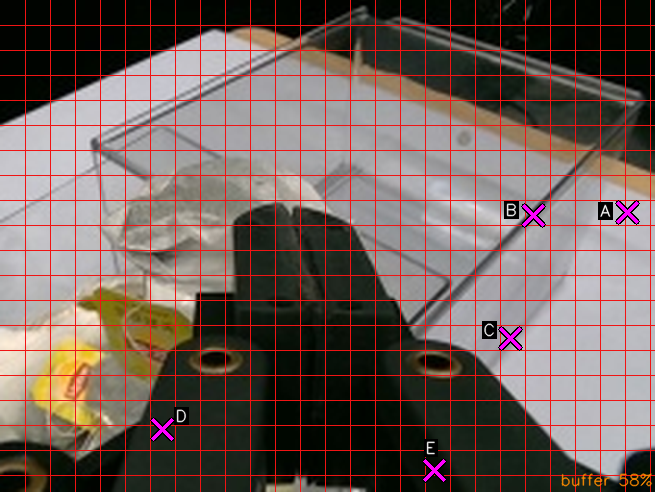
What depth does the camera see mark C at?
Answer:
329 millimetres.
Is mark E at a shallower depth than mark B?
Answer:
Yes.
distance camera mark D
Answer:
60 millimetres.
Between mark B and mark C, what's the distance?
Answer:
109 millimetres.
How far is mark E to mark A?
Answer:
400 millimetres.
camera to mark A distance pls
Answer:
421 millimetres.
